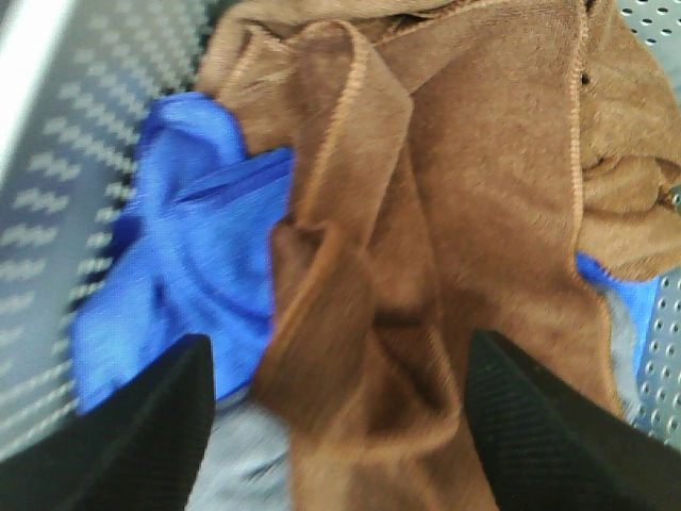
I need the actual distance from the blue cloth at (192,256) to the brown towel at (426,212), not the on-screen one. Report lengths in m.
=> ~0.096 metres.
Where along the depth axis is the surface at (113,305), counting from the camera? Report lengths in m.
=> ~0.197 metres.
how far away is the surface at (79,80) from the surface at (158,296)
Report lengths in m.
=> ~0.089 metres.
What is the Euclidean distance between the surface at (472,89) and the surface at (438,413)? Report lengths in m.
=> ~0.137 metres.
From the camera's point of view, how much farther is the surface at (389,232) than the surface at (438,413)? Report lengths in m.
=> ~0.034 metres.
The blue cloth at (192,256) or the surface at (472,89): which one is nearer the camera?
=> The blue cloth at (192,256).
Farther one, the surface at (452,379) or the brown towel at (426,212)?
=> The brown towel at (426,212).
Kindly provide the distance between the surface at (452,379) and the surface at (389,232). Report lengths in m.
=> ~0.058 metres.
